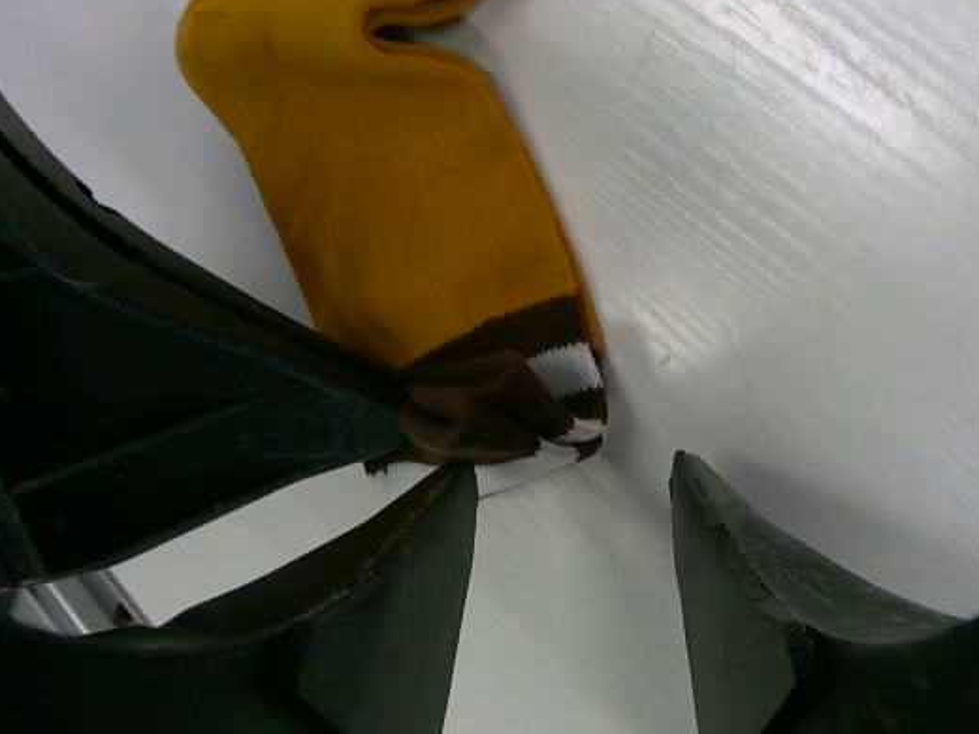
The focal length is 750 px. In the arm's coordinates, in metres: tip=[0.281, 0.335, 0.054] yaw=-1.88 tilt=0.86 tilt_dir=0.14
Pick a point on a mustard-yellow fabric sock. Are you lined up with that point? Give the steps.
Mustard-yellow fabric sock: pixel (403, 194)
Where the gripper would land if lowered straight down: (626, 449)
Error right in the image ≈ -0.054 m
Error up in the image ≈ 0.060 m
Image right, in the arm's axes = (cos(yaw), sin(yaw)) = (cos(-1.88), sin(-1.88)) = (-0.304, -0.953)
Image up, in the arm's axes = (-sin(yaw), cos(yaw)) = (0.953, -0.304)
Move = error right × image right + error up × image up = -0.054 × (-0.304, -0.953) + 0.060 × (0.953, -0.304) = (0.074, 0.033) m
Goal = tip + move = (0.281, 0.335) + (0.074, 0.033) = (0.355, 0.368) m
Distance to move = √(0.074² + 0.033²) = 0.081 m
Lined up (within 0.02 m)? 0.081 ≥ 0.02, so no
